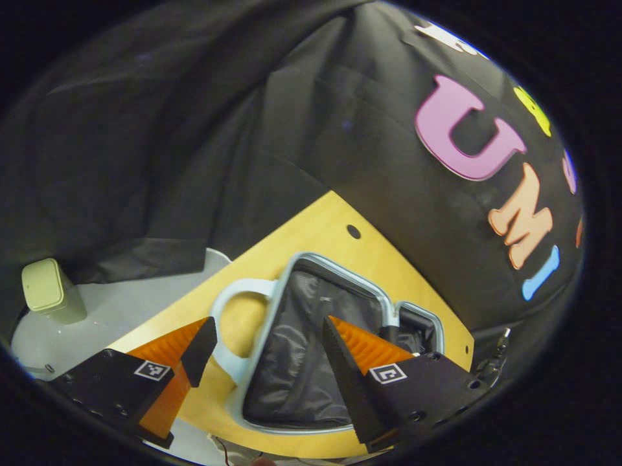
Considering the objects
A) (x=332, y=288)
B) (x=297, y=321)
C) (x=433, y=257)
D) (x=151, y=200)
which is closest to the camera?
(x=297, y=321)

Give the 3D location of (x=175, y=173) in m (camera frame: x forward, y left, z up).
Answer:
(0.499, 0.396, 0.211)

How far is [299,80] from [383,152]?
36.4 centimetres

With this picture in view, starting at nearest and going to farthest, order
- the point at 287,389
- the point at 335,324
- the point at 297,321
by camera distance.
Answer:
the point at 335,324 < the point at 287,389 < the point at 297,321

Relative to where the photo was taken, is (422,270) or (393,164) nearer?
(393,164)

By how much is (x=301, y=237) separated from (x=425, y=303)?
1.654ft

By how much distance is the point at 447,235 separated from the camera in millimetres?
582

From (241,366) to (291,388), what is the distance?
0.226ft

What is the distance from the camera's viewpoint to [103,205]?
0.343 metres

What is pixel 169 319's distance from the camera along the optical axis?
0.193 m

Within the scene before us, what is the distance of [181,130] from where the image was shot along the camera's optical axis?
405mm

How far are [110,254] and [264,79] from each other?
852 millimetres

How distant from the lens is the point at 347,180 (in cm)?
66.6

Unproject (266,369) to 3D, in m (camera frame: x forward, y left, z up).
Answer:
(0.187, 0.043, -0.181)

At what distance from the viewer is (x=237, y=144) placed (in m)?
0.601

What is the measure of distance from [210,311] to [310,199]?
60.2 centimetres

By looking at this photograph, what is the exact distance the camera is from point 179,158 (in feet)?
1.549

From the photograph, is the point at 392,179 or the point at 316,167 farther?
the point at 316,167

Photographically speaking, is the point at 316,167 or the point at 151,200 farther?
the point at 316,167

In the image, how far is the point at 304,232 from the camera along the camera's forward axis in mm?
471

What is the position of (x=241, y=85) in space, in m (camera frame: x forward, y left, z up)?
(0.417, 0.165, 0.473)

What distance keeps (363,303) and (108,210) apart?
2.265 feet

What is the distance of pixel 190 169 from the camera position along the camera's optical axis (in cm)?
53.4
